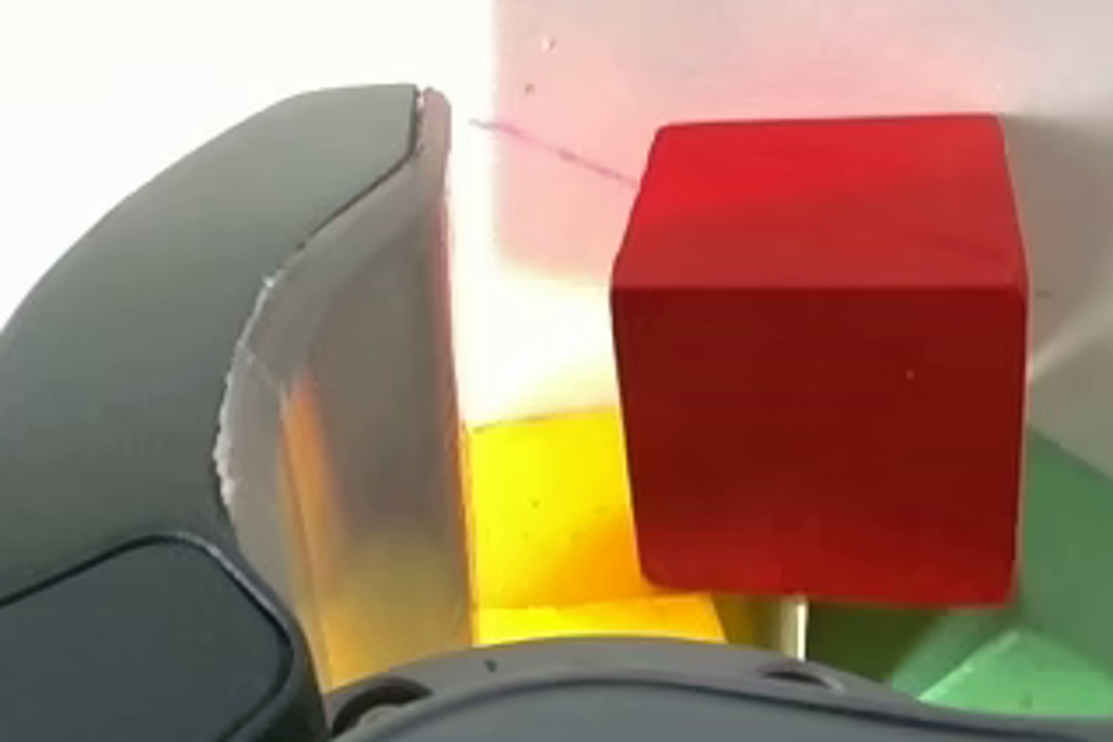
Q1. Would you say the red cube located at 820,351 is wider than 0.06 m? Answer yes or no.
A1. No

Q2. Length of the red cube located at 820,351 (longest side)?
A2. 0.055 m

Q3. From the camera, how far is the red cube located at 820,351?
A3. 0.134 m

